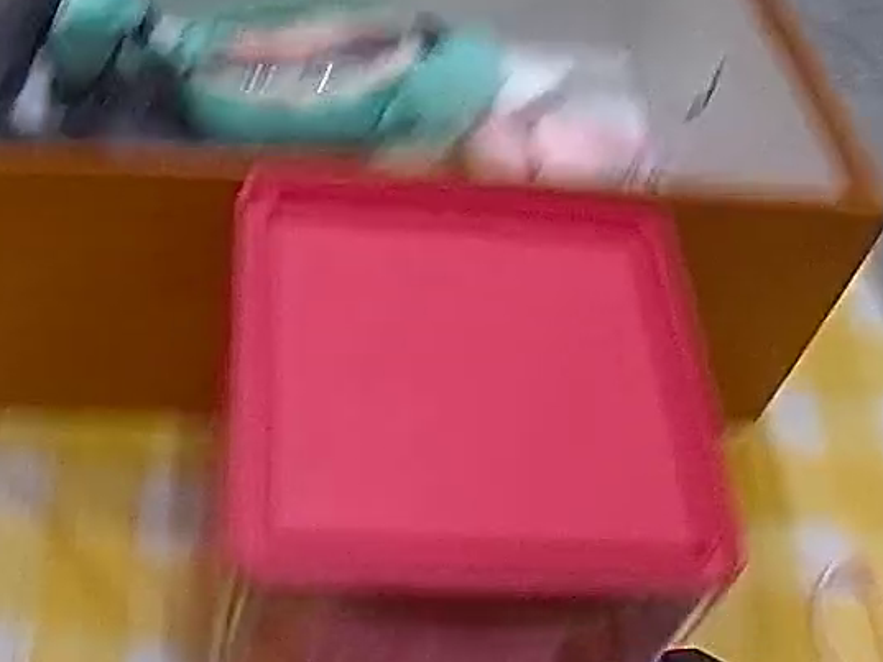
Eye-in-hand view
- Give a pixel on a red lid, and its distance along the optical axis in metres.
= <461, 395>, 0.274 metres
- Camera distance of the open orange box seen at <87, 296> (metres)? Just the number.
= 0.340
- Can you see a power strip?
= no
